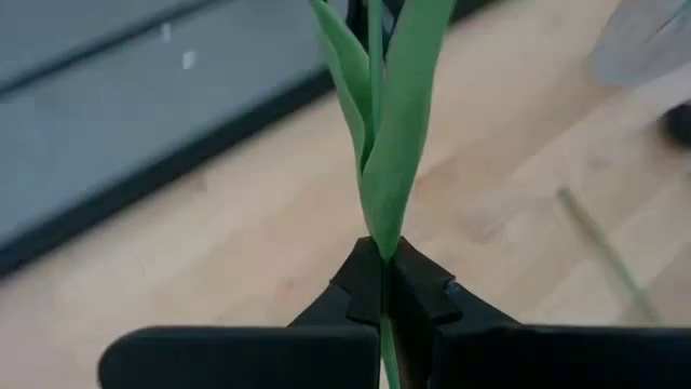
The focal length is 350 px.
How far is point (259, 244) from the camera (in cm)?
28.2
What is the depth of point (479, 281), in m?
0.285
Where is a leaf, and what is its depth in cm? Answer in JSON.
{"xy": [392, 163], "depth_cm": 9.7}
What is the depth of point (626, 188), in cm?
32.7
